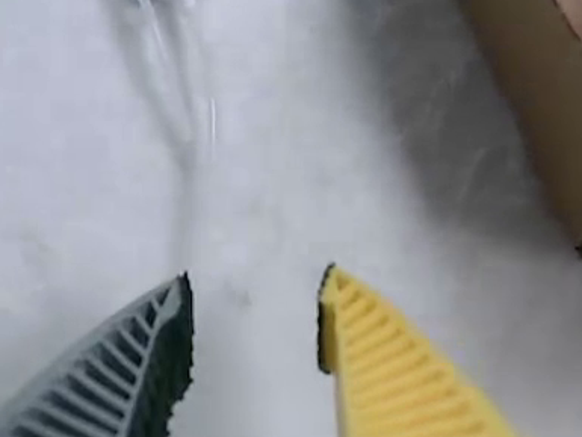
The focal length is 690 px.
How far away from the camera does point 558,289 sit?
174 mm

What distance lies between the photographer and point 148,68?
19.5 centimetres

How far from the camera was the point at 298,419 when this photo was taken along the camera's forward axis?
0.548 ft

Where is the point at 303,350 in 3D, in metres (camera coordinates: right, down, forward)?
(0.003, 0.032, 0.171)

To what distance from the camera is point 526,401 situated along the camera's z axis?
6.58 inches

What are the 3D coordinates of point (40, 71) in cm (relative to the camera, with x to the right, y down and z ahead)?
(-7.5, -4.4, 19.6)

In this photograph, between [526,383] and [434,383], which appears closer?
[434,383]

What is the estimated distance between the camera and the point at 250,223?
7.10 inches

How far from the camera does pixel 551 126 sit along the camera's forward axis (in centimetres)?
16.6

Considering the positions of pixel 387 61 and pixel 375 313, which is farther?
pixel 387 61

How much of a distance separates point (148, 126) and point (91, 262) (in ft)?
0.135

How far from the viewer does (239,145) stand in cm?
18.7

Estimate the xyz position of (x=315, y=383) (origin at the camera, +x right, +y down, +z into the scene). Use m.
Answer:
(0.006, 0.039, 0.169)

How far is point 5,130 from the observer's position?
0.627 feet

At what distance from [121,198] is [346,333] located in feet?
0.295

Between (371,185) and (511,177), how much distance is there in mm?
35

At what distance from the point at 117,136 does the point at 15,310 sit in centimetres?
5.4

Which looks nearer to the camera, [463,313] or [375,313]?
[375,313]

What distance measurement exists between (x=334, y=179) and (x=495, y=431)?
9.6 centimetres

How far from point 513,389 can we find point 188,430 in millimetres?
76

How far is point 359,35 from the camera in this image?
19.5cm
